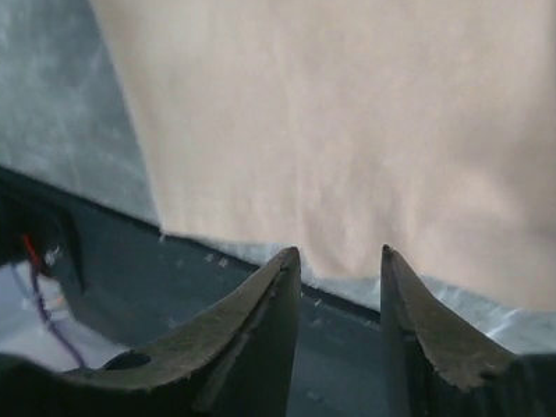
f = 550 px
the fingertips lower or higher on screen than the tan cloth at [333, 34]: Lower.
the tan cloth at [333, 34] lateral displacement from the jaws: Left: 0.004 m.
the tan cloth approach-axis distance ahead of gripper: 0.087 m.
